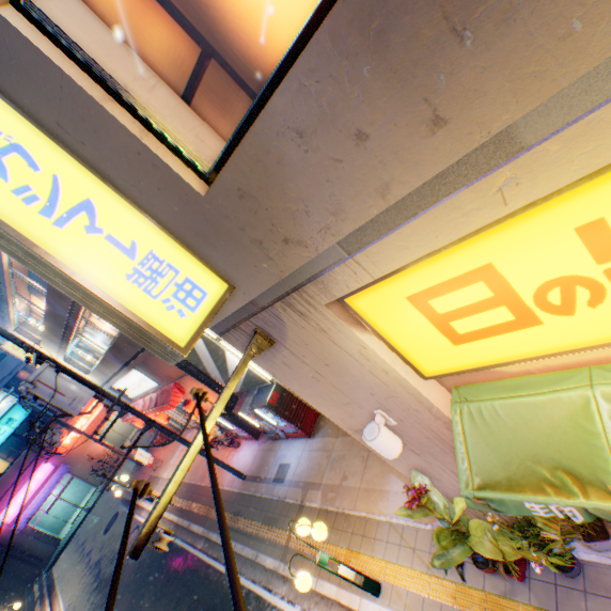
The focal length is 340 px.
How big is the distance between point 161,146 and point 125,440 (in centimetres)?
4011

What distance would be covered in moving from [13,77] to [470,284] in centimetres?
371

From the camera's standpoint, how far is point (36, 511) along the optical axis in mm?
26832

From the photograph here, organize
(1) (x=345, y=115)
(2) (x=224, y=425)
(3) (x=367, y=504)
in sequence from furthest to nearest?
(2) (x=224, y=425)
(3) (x=367, y=504)
(1) (x=345, y=115)

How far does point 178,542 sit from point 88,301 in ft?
49.6

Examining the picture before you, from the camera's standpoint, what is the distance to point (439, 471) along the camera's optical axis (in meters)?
4.96

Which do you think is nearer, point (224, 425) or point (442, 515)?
point (442, 515)

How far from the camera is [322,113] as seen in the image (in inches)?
76.2

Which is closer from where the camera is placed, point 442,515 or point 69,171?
point 69,171

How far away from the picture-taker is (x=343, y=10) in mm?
1575

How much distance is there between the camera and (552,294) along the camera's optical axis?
2343 millimetres

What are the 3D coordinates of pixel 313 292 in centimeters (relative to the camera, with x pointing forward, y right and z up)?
(307, 7, 12)

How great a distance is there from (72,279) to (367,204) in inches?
89.2

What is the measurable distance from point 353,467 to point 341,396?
5.77 m

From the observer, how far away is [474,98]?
1626 millimetres

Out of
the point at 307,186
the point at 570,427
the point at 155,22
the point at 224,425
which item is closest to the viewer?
the point at 307,186

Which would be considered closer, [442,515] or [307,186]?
[307,186]

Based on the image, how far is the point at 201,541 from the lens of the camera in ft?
41.4

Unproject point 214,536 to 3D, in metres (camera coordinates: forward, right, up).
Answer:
(11.82, -3.21, -8.13)

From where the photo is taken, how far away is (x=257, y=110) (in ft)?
7.15

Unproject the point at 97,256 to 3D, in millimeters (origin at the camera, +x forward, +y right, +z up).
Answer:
(2779, -1680, 389)

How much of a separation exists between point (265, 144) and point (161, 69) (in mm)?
1352

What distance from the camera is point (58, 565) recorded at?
970 inches
